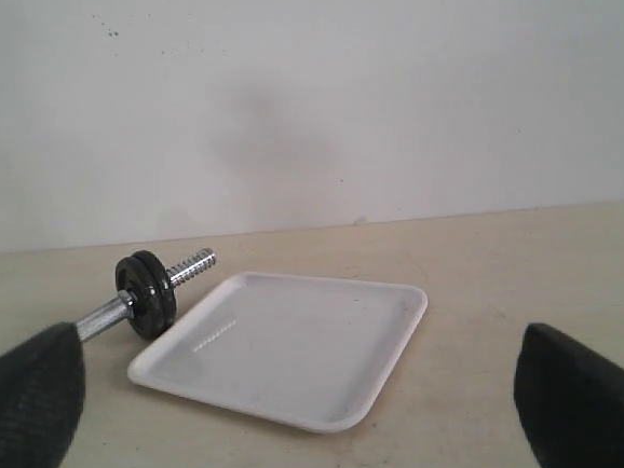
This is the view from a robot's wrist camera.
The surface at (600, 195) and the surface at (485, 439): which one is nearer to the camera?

surface at (485, 439)

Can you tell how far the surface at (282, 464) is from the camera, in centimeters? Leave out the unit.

39.2

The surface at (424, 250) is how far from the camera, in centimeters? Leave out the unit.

62.8

